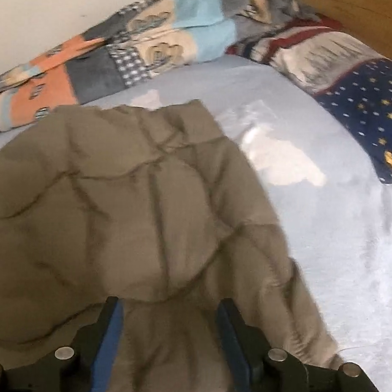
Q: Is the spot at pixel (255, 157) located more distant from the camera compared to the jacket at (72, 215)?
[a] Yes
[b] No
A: a
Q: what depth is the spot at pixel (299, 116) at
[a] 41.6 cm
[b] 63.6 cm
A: a
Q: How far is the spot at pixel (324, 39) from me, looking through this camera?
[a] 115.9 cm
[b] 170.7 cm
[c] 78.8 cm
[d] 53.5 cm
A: d
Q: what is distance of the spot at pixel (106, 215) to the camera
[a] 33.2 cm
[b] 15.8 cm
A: b
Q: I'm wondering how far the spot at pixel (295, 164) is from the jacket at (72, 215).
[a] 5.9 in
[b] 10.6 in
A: b
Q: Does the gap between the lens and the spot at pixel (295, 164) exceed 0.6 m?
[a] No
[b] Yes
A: a
